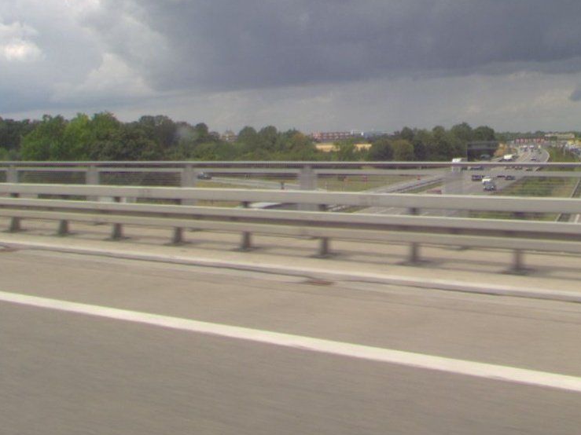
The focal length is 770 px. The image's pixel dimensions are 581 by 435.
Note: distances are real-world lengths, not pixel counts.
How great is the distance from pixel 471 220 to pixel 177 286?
12.5 feet

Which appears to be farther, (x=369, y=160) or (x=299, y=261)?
(x=369, y=160)

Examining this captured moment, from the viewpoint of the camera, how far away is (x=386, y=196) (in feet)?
31.0

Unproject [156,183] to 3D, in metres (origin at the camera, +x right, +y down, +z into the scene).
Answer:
(-2.25, -0.57, 13.37)

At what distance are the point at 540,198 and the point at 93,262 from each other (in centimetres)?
596

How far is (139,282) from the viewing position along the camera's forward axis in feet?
30.1

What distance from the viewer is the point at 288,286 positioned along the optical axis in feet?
28.4

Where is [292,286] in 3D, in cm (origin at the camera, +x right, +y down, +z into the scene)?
(5, 73, 865)

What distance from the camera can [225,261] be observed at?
401 inches

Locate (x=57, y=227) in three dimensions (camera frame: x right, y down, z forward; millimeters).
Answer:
(-4027, 138, 14068)

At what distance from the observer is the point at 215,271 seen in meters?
9.87

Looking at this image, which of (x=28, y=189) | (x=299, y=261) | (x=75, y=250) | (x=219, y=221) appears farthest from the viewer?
(x=28, y=189)

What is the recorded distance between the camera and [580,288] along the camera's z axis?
770cm

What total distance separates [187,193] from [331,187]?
6.88ft

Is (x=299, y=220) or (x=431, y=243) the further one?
(x=299, y=220)

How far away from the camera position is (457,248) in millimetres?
9837

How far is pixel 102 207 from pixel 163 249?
5.51 feet

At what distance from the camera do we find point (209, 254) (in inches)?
423

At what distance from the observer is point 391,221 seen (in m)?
9.16

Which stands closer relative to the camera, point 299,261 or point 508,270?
point 508,270

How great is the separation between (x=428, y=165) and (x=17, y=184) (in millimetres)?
7629

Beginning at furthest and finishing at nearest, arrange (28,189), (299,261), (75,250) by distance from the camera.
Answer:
(28,189) → (75,250) → (299,261)

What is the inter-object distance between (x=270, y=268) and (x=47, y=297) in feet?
8.64
